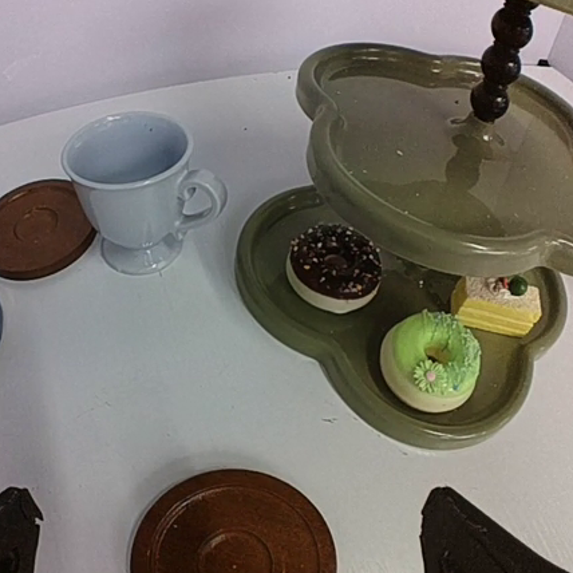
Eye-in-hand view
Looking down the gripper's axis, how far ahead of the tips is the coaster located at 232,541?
7.8 cm
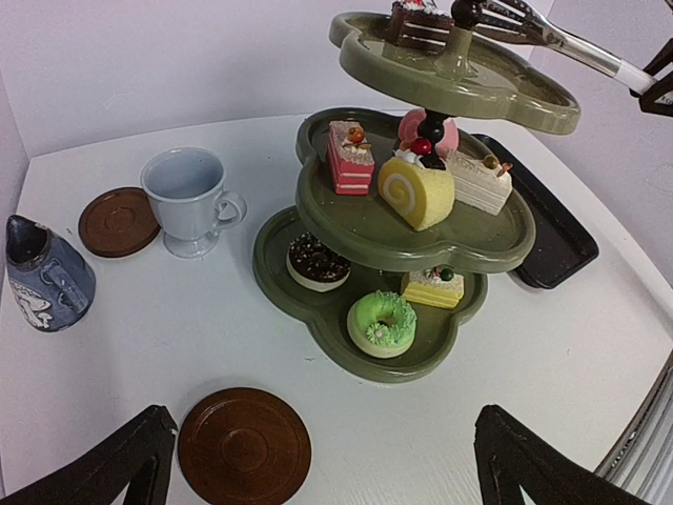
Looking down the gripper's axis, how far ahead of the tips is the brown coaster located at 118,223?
29.5 cm
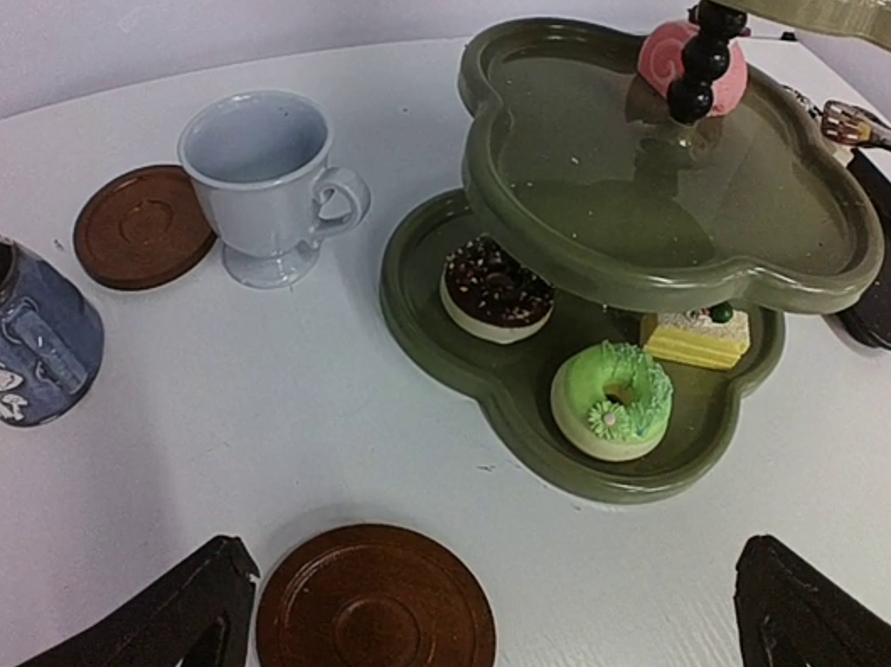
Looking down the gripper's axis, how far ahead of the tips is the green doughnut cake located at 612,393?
19.8 cm
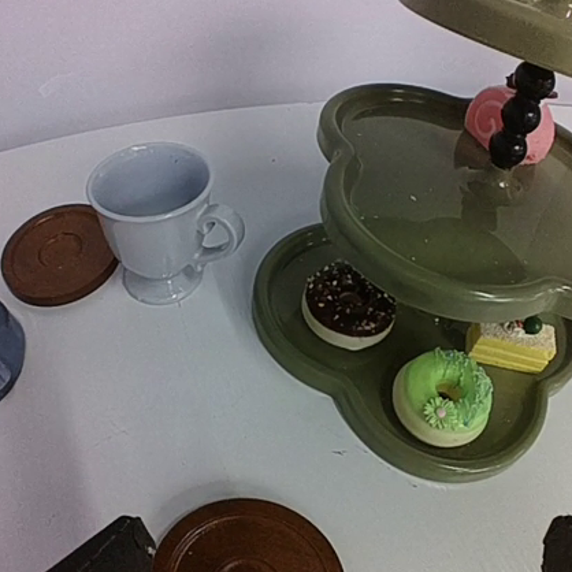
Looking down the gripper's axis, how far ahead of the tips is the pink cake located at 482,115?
25.8 cm
